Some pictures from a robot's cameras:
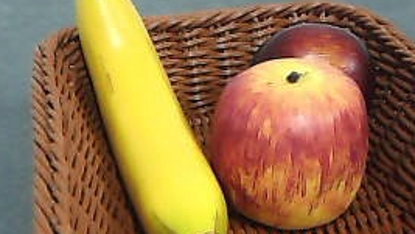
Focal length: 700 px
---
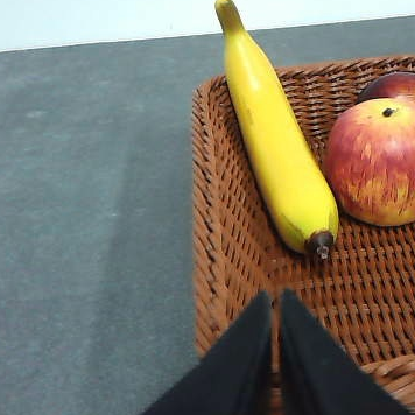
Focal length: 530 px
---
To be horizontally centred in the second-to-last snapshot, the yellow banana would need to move right.
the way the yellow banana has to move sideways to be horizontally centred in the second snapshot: left.
